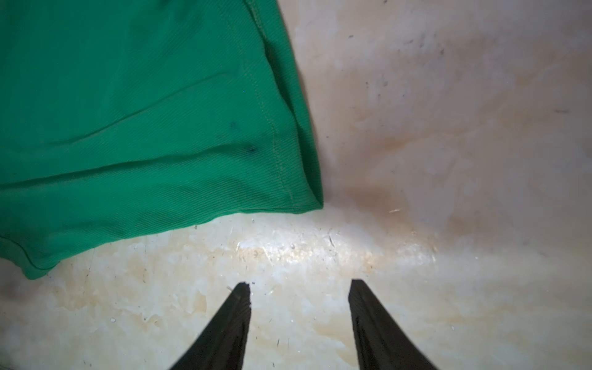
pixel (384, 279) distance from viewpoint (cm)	13.6
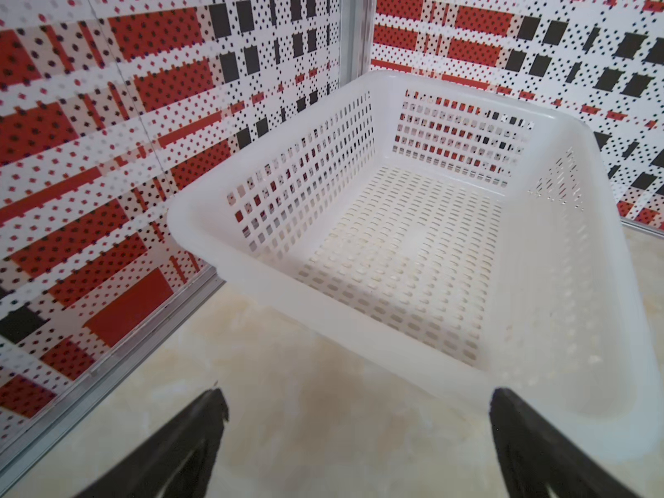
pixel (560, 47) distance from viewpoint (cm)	31.8
